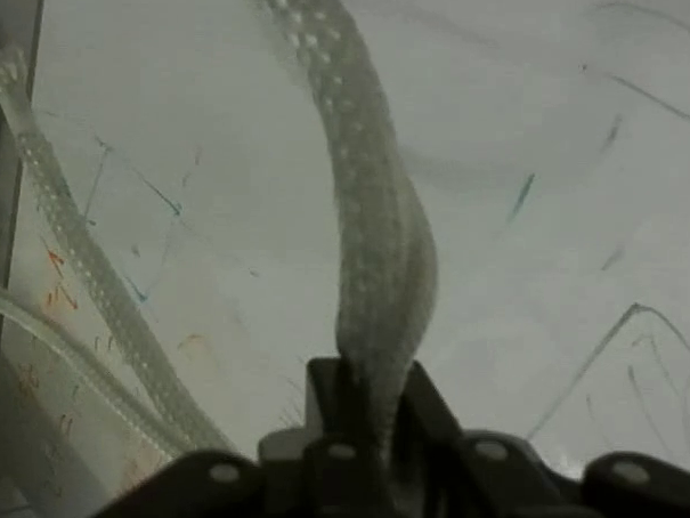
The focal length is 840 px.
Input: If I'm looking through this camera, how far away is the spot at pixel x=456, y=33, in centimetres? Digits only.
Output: 41.1
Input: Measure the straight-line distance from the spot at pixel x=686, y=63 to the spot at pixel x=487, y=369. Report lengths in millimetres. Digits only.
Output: 182
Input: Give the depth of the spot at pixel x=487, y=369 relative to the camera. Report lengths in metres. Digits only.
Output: 0.463
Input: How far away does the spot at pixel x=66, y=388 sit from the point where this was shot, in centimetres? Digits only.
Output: 80.6
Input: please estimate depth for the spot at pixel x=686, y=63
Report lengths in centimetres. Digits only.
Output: 35.3
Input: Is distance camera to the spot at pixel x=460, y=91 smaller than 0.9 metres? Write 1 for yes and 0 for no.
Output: 1
